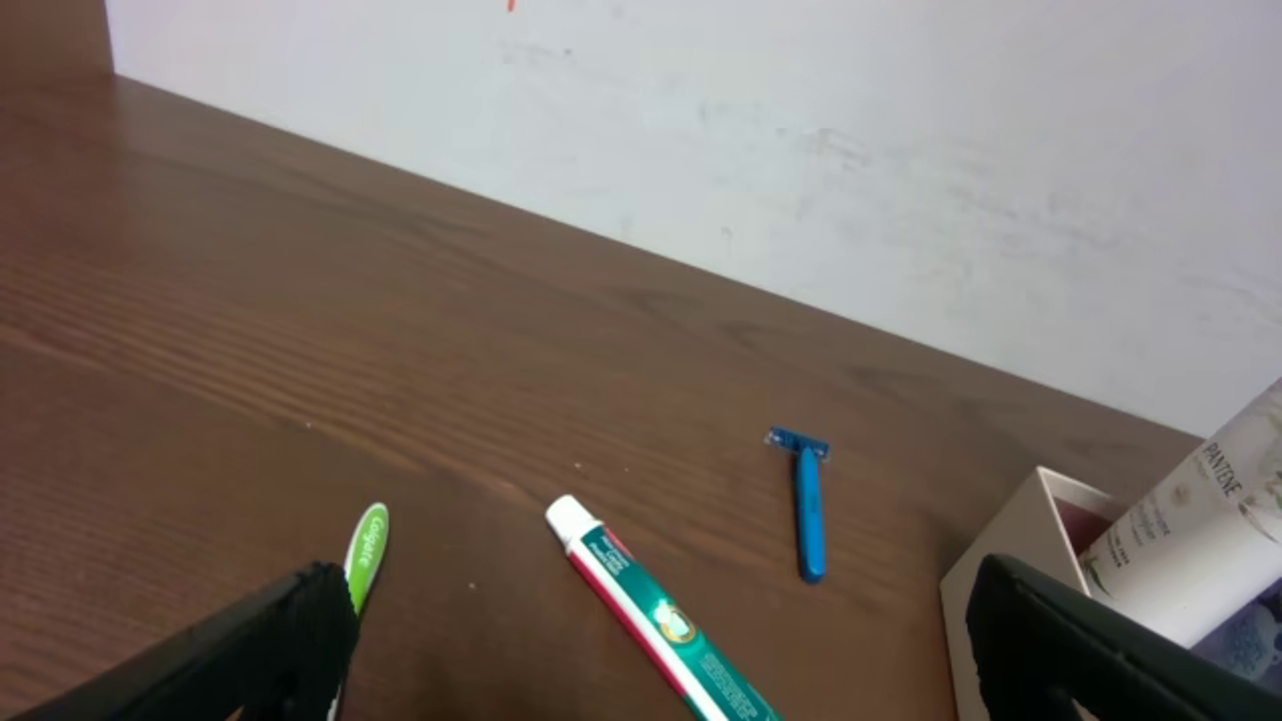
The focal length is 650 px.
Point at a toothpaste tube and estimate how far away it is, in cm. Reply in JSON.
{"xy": [702, 673], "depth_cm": 25.4}
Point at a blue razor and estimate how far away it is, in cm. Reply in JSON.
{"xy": [812, 449], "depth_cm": 40.3}
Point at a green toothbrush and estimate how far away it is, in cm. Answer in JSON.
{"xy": [367, 547], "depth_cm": 26.1}
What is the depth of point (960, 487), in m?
0.442
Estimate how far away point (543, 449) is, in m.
0.353
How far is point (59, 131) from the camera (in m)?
0.480
